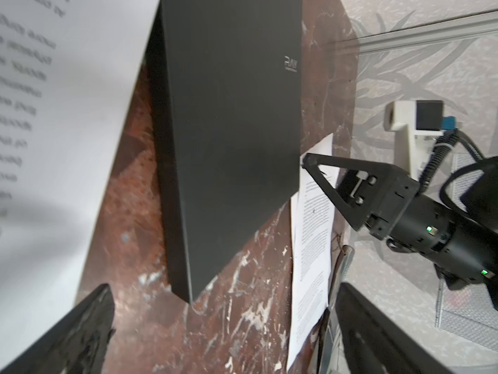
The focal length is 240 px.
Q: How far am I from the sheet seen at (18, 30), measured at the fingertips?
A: Something like 0.125m.
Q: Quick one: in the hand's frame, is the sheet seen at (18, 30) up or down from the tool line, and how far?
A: You'd move 0.088m up.
